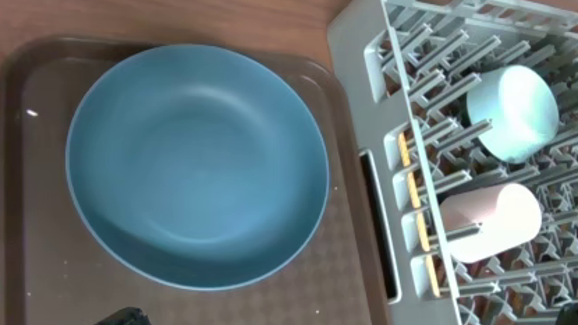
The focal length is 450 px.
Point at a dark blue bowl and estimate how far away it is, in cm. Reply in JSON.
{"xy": [198, 168], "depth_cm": 39.6}
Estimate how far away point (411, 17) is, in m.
0.521
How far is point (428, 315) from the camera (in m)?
0.399
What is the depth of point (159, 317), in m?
0.349
